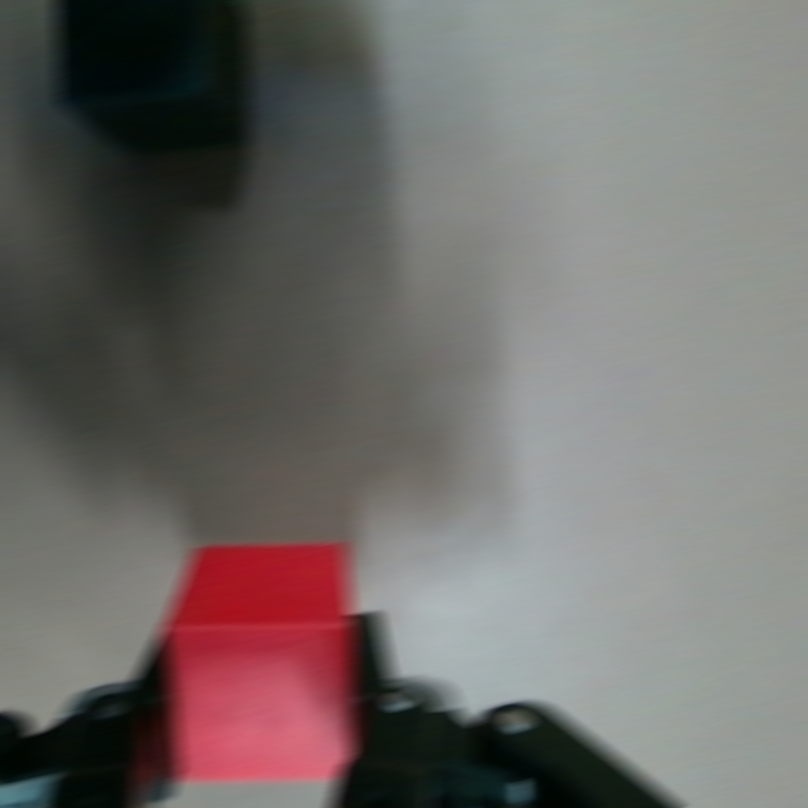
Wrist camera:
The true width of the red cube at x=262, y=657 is 3.4 centimeters.
